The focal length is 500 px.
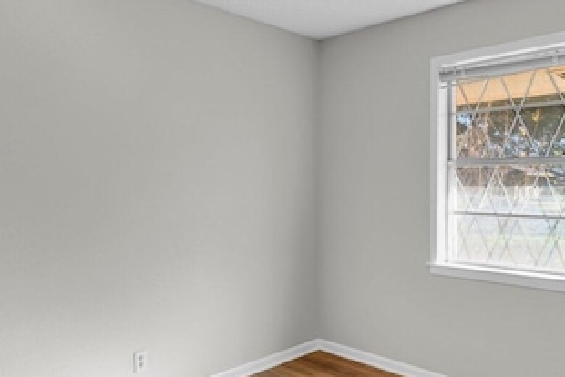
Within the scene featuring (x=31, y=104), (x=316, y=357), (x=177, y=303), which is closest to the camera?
(x=31, y=104)

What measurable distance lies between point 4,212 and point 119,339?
0.93 meters

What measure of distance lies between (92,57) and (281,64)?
1.41 metres

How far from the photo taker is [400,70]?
11.4 ft

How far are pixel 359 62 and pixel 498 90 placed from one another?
1095 millimetres

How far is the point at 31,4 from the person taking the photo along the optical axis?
2.66 m

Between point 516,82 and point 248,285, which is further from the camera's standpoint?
point 248,285

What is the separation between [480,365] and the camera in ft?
9.80

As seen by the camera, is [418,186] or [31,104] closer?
[31,104]

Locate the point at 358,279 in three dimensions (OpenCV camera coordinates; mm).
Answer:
(593, 693, 3749)

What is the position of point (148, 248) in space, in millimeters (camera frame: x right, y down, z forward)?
(-766, 357, 3062)

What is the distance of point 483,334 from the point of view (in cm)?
297

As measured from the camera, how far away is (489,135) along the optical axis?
10.2 feet

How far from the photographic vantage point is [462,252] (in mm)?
3224

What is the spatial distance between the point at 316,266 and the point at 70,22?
2.41 meters

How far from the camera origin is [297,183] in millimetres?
3926

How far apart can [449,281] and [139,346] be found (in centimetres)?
194

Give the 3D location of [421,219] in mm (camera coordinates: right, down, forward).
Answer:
(966, 213, 3330)

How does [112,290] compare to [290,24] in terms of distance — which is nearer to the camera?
[112,290]

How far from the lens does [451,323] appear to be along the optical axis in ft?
10.3

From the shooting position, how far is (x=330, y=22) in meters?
3.61

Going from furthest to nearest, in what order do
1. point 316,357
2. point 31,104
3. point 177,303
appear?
point 316,357 → point 177,303 → point 31,104

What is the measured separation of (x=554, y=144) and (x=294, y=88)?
1.93 meters
